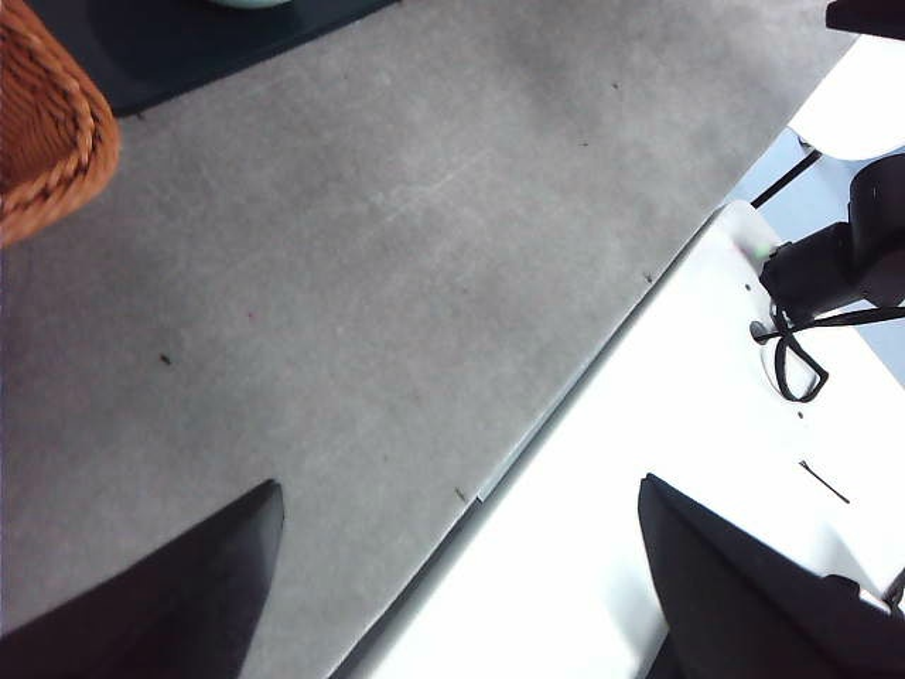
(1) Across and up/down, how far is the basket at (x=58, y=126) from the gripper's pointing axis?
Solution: Left: 15.4 cm, then up: 6.1 cm.
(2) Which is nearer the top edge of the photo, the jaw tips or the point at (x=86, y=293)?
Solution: The point at (x=86, y=293).
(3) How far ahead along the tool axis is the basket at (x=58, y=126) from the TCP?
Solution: 15.2 cm.
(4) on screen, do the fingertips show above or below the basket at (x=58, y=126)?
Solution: Below.
